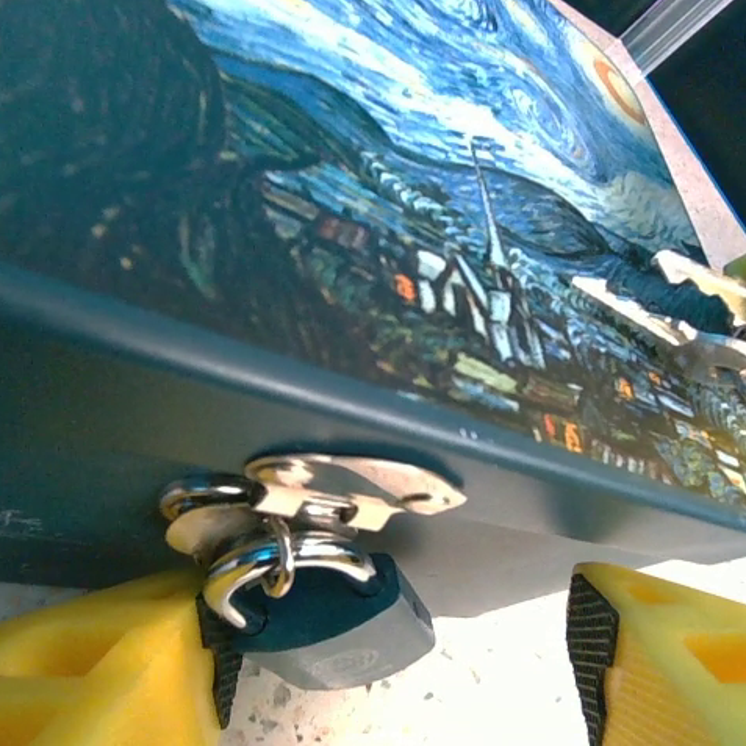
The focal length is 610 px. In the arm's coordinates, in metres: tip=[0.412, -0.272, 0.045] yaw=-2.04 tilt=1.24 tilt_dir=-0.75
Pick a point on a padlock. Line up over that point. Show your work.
Padlock: pixel (341, 632)
Going straight down, the gripper lands at: (403, 593)
Gap right in the image ≈ -0.014 m
Gap up in the image ≈ -0.009 m
Image right, in the arm's axes = (cos(yaw), sin(yaw)) = (cos(-2.04), sin(-2.04)) = (-0.452, -0.892)
Image up, in the arm's axes = (-sin(yaw), cos(yaw)) = (0.892, -0.452)
Move = gap right × image right + gap up × image up = -0.014 × (-0.452, -0.892) + (-0.009) × (0.892, -0.452) = (-0.002, 0.017) m
New position = tip + move = (0.412, -0.272) + (-0.002, 0.017) = (0.410, -0.255) m
Length of the move = √((-0.002)² + 0.017²) = 0.017 m
Lined up before the move (within 0.02 m)? 0.017 < 0.02, so yes
